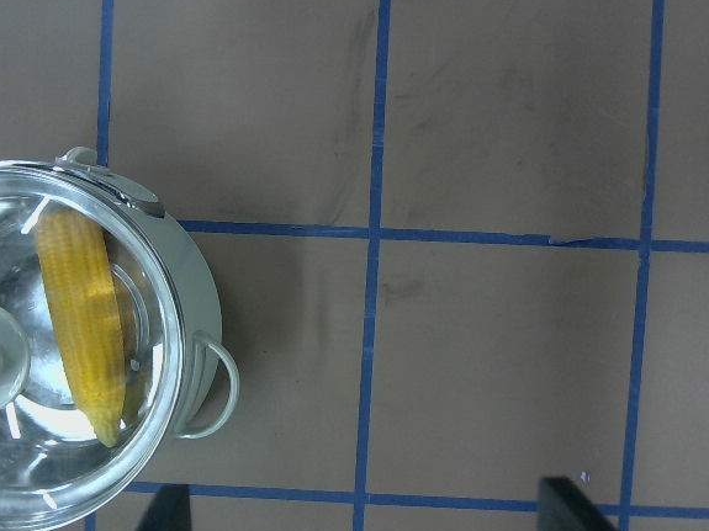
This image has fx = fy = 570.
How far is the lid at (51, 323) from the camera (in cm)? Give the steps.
True size ≈ 24.7 cm
Opposite edges: (51, 166), (51, 527)
Apparent size = 527 - 166 = 361 px
Distance from the camera = focal length · true size / apparent size = 570 · 24.7 / 361 = 39.0 cm
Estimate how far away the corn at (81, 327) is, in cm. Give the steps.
True size ≈ 4.8 cm
Opposite edges: (54, 333), (120, 320)
Apparent size = √((120 - 54)² + (333 - 320)²) = 67 px
Distance from the camera = focal length · true size / apparent size = 570 · 4.8 / 67 = 40.8 cm
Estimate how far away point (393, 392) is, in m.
0.51
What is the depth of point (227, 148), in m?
0.50
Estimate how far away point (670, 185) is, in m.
0.49
